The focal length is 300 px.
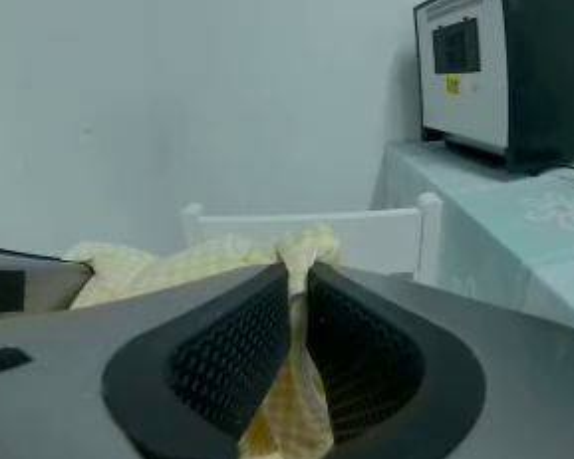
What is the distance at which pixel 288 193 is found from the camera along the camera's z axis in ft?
3.969

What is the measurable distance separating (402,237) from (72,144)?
84.9 cm

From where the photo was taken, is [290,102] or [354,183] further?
[354,183]

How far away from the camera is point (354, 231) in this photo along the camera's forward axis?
41.1 cm

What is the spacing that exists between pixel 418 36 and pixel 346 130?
1.420 feet

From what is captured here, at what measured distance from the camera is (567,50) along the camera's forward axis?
453 millimetres

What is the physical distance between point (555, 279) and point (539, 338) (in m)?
0.386

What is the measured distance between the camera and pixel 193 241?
17.70 inches

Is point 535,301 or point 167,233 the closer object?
point 535,301

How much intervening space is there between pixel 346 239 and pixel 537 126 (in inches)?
21.55

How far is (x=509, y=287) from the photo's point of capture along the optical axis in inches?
15.97

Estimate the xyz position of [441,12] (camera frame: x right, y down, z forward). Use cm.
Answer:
(44.3, -57.0, 61.6)

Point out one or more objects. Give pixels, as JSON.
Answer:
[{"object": "garment", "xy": [298, 352]}]

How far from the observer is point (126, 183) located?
97.6 centimetres

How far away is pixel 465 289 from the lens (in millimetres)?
553

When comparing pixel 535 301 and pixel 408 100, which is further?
pixel 408 100

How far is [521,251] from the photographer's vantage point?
15.25 inches

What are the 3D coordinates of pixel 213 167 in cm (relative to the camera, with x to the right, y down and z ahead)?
(-30.0, -23.8, 118.8)
